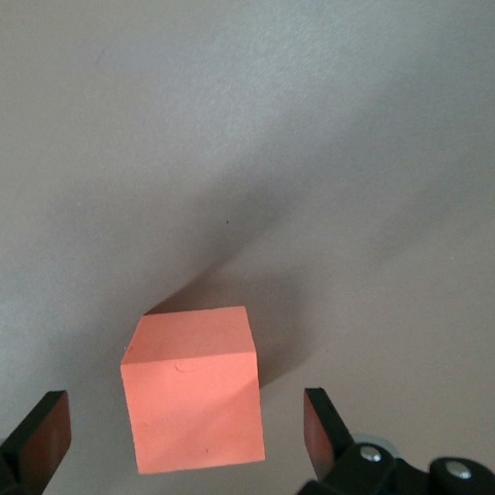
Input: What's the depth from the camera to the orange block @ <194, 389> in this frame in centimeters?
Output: Close to 16.5 cm.
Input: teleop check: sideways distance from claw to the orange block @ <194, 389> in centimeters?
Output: Approximately 0.3 cm to the right.
